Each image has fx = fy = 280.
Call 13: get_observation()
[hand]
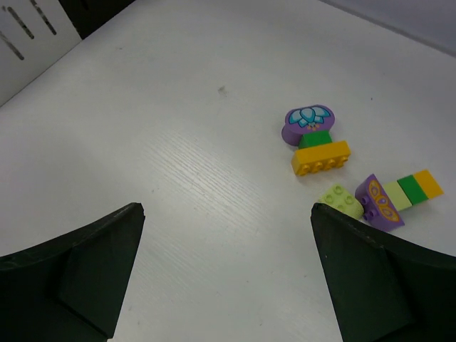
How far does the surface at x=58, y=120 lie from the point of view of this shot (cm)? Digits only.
40.4
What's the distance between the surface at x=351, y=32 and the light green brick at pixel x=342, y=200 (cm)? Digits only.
29.9
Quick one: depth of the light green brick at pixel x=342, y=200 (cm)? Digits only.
31.7
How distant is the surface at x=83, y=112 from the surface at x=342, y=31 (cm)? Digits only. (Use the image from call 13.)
42.6
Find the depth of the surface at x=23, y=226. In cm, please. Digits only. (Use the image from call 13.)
34.0
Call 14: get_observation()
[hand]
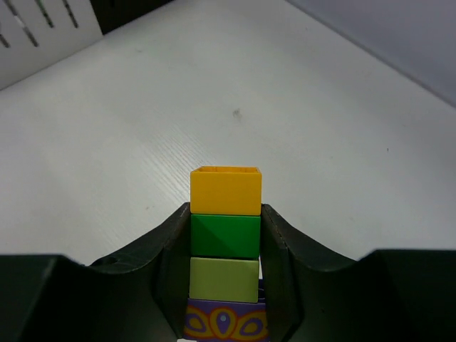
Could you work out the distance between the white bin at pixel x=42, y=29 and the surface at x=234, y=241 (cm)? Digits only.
42.4
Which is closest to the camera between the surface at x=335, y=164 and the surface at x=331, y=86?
surface at x=335, y=164
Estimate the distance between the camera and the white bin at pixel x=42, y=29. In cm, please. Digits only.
38.0
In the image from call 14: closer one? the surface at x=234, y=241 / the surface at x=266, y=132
surface at x=234, y=241
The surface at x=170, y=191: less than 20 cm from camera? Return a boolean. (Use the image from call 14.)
False
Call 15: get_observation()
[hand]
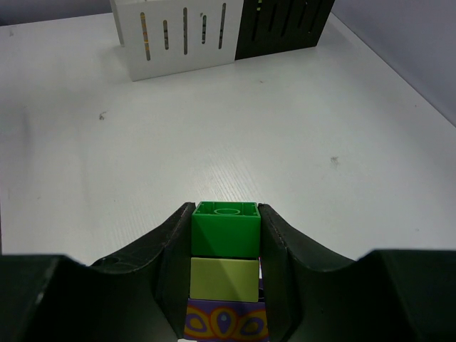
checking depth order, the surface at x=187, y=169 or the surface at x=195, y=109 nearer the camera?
surface at x=187, y=169
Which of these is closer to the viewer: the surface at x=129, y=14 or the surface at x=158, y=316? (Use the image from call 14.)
surface at x=158, y=316
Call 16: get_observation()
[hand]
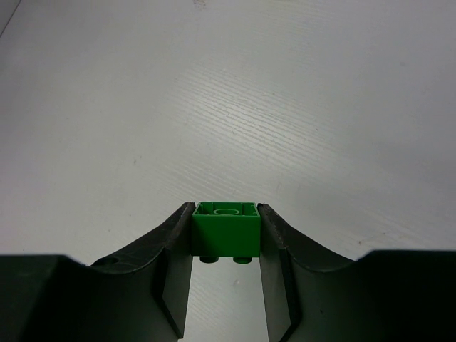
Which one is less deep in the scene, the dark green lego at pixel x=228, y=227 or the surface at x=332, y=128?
dark green lego at pixel x=228, y=227
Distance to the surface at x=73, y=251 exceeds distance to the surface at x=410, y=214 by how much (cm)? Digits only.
7.4
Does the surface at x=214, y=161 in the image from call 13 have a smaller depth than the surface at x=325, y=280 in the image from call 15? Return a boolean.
False
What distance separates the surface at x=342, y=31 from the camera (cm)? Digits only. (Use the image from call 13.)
45.3
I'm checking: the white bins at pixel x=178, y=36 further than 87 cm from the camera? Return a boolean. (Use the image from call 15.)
False
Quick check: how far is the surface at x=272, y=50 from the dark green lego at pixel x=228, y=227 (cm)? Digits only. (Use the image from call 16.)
18.5
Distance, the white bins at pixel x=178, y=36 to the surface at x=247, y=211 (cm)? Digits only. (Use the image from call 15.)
38.1
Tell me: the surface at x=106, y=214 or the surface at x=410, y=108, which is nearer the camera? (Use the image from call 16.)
surface at x=410, y=108
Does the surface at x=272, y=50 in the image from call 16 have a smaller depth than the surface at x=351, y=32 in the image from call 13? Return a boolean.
True
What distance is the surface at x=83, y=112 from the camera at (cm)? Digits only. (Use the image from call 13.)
40.7
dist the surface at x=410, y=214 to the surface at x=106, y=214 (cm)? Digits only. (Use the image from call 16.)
25.3
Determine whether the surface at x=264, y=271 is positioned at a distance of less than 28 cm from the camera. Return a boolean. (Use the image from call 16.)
True
